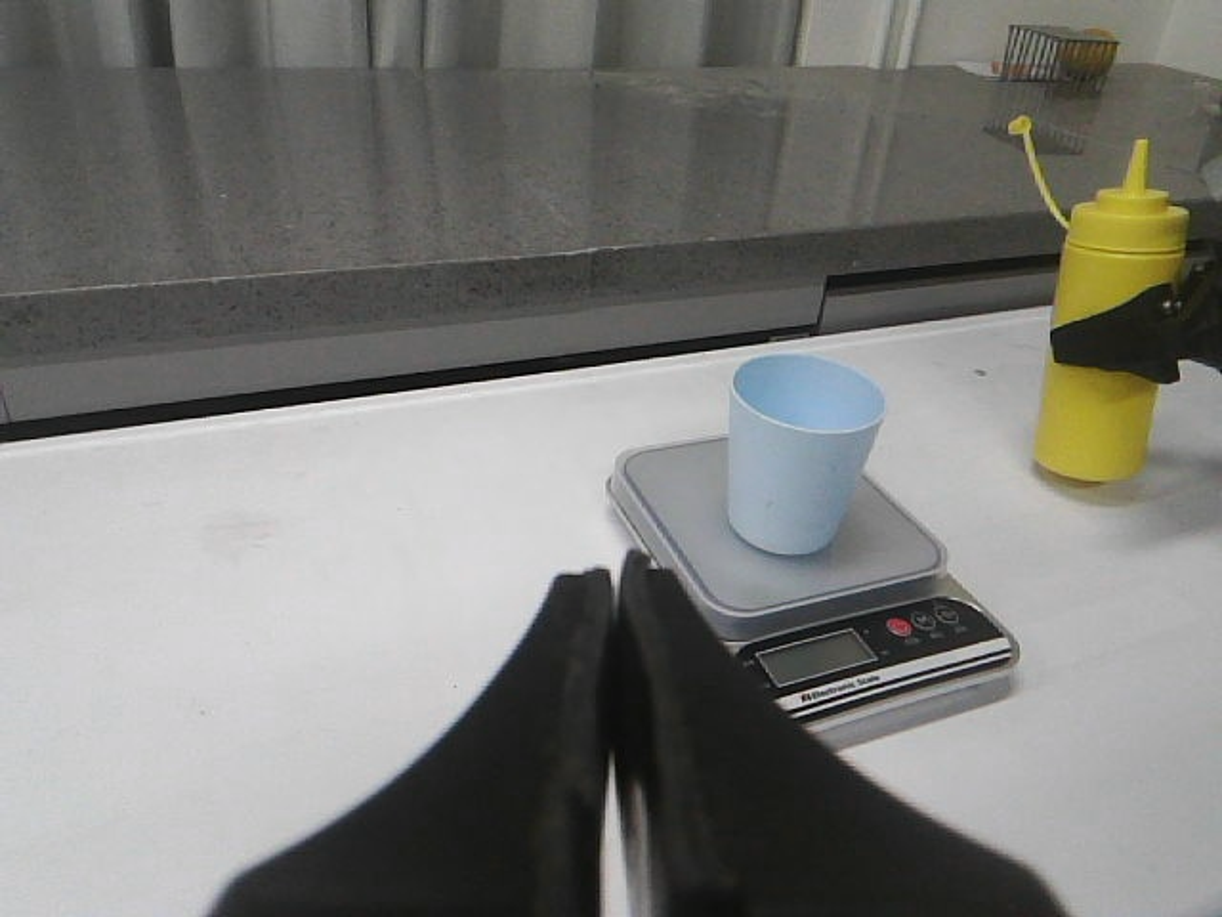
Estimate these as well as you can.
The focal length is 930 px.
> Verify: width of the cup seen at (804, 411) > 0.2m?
no
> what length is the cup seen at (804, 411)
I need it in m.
0.10m
